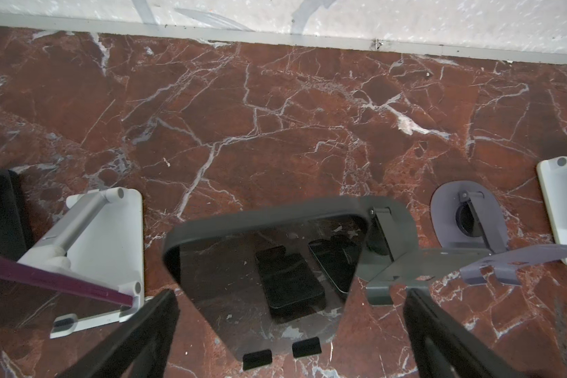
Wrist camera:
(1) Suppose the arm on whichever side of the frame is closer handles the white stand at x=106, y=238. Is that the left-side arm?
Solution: yes
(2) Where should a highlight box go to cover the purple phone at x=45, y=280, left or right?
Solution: left
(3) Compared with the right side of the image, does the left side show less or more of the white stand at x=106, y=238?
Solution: more
